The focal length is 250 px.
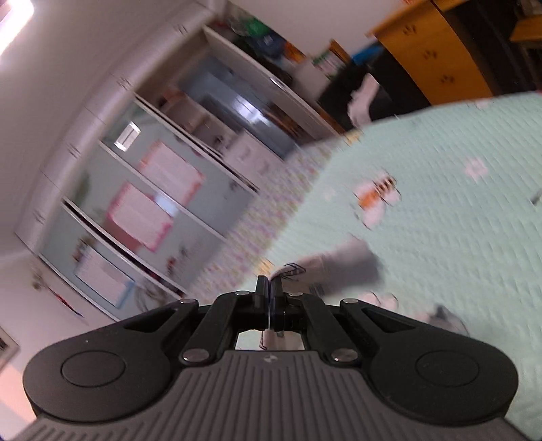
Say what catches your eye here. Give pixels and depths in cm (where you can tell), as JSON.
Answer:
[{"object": "bed cover", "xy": [457, 221], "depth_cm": 27.1}, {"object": "wooden dresser", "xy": [437, 48]}]

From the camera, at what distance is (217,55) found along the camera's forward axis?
2.574 metres

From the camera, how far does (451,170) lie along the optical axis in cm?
32.0

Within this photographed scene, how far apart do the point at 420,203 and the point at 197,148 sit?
2.332 m

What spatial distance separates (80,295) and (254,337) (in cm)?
272.8

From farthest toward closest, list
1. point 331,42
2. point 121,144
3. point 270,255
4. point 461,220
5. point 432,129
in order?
point 121,144
point 331,42
point 270,255
point 432,129
point 461,220

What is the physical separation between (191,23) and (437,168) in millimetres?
2888

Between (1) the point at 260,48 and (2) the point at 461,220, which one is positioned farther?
(1) the point at 260,48

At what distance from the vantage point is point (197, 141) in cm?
232.0

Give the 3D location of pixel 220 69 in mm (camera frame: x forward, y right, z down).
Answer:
(2707, -659, -1893)

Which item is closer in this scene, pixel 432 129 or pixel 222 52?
pixel 432 129

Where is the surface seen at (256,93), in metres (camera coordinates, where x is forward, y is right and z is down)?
(2.925, -0.220, -1.615)

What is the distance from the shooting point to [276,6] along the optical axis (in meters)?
1.641

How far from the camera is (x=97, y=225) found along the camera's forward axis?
208.6 cm

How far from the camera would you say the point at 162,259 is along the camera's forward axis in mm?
2391

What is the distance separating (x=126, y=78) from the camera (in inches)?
75.24

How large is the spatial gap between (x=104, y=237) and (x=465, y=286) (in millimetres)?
2721

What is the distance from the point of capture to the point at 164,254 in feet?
7.850
